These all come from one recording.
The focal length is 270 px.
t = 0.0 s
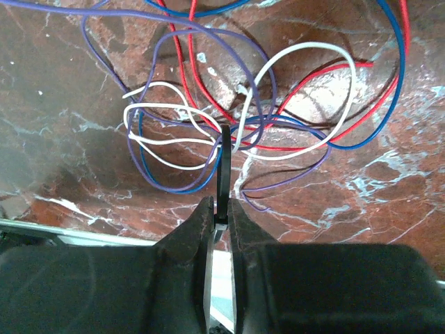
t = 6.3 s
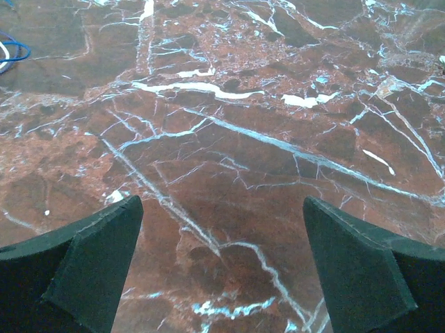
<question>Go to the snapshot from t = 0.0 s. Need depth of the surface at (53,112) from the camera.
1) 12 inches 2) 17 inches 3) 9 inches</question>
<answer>3)</answer>
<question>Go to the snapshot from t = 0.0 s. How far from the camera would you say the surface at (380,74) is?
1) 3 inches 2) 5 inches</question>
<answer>2)</answer>
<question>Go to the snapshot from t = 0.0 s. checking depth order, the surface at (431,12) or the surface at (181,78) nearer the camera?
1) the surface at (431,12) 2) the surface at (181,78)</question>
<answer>1)</answer>
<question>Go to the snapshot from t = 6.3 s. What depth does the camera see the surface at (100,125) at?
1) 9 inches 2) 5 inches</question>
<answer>1)</answer>
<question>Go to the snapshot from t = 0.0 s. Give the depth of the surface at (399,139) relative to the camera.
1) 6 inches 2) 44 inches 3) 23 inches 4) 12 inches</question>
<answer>1)</answer>
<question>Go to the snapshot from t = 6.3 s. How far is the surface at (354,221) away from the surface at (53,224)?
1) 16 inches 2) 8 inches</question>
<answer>2)</answer>
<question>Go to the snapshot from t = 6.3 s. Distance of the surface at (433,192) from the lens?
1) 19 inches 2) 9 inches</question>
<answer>2)</answer>
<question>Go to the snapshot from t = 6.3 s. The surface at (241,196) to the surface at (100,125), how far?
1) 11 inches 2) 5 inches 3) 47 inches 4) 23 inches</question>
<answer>2)</answer>
